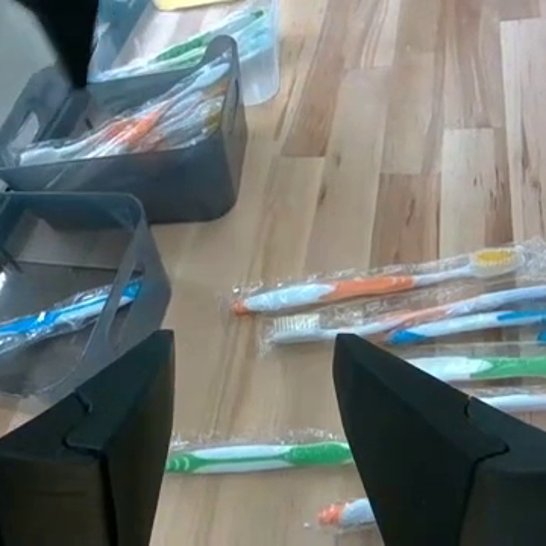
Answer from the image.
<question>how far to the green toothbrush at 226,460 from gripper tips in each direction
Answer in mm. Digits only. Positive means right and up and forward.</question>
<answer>-2, -138, +131</answer>
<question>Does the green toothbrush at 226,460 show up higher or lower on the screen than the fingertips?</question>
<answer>lower</answer>
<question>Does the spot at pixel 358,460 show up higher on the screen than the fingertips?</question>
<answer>no</answer>
